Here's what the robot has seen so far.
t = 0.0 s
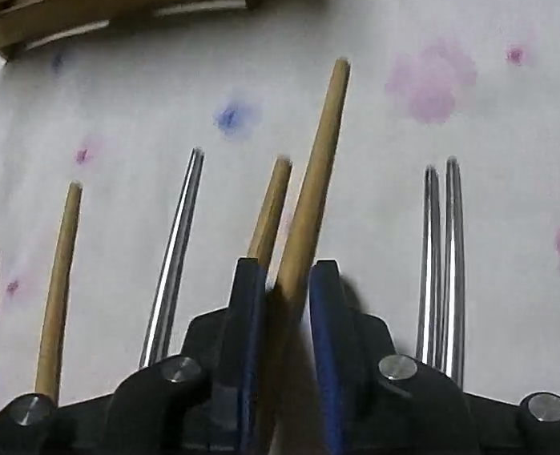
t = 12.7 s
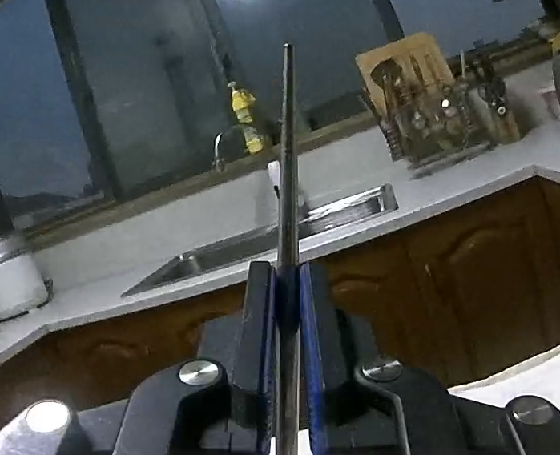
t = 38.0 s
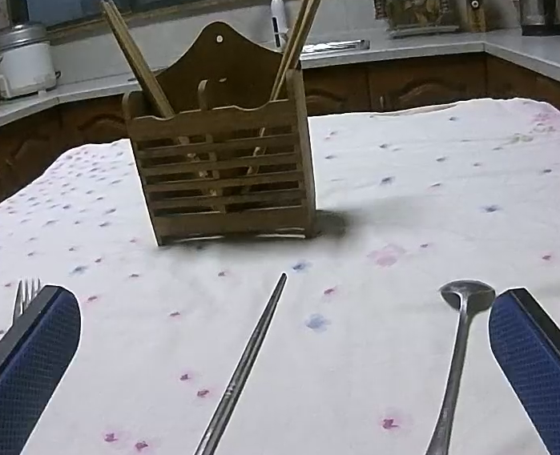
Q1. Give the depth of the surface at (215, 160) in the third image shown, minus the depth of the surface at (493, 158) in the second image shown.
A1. -921 millimeters

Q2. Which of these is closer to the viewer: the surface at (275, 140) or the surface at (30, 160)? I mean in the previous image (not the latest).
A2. The surface at (275, 140)

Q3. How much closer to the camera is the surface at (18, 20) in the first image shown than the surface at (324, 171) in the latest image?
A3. 365 millimeters

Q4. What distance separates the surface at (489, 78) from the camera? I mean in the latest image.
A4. 1316 millimeters

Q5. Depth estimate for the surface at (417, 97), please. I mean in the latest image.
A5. 1395 millimeters

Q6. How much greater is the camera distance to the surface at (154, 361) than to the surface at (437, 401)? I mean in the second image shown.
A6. 1235 millimeters

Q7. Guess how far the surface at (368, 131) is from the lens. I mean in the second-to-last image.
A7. 1638 millimeters

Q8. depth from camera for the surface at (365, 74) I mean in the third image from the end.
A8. 154 millimeters

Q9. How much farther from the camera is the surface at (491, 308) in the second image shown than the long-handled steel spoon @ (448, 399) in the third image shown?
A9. 941 millimeters

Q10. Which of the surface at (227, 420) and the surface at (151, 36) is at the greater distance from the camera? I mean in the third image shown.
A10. The surface at (151, 36)

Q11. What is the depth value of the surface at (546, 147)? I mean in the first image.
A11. 128 millimeters

